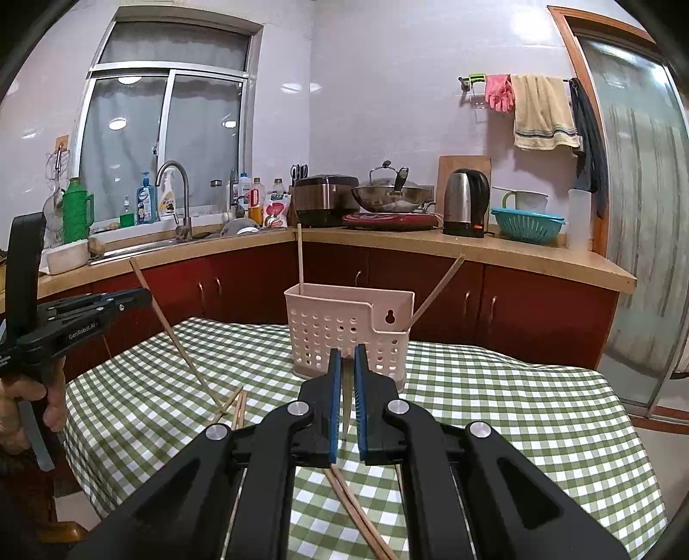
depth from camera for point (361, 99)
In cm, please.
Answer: Point (361, 99) sits about 124.7cm away.
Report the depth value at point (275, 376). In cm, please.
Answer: The depth is 41.6cm.
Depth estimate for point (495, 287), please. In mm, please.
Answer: It's roughly 568mm from the lens.
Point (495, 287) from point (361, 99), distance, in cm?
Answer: That's roughly 132.7cm.
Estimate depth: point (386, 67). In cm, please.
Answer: Roughly 108.2cm from the viewpoint.
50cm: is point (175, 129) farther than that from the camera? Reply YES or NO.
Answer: YES
